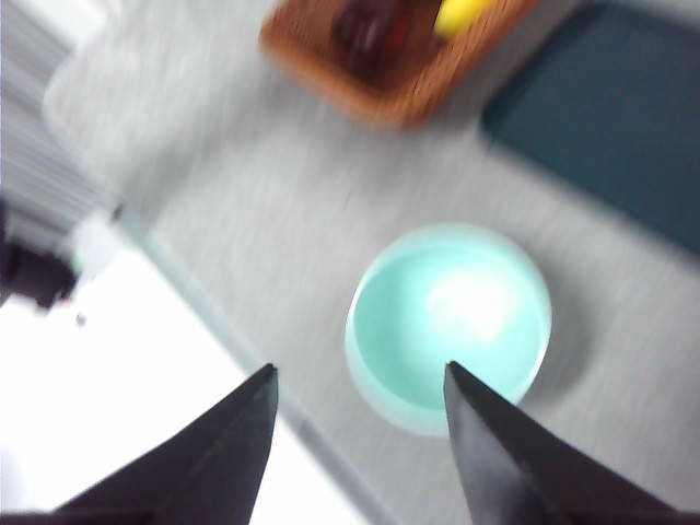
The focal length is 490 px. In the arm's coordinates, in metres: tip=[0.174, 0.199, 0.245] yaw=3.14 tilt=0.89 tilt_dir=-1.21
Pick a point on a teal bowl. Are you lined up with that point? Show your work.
Teal bowl: pixel (453, 292)
Spot straight below the gripper: (499, 449)
Offset right in the image: about -0.020 m
Offset up in the image: about 0.105 m
Image right, in the arm's axes = (cos(yaw), sin(yaw)) = (cos(3.14), sin(3.14)) = (-1.000, 0.002)
Image up, in the arm's axes = (-sin(yaw), cos(yaw)) = (-0.002, -1.000)
Move = offset right * image right + offset up * image up = -0.020 * (-1.000, 0.002) + 0.105 * (-0.002, -1.000) = (0.020, -0.105) m
New position = tip + move = (0.174, 0.199) + (0.020, -0.105) = (0.194, 0.094) m
Distance to move = sqrt(0.020^2 + (-0.105)^2) = 0.107 m
Lined up (within 0.02 m)? 0.107 >= 0.02, so no
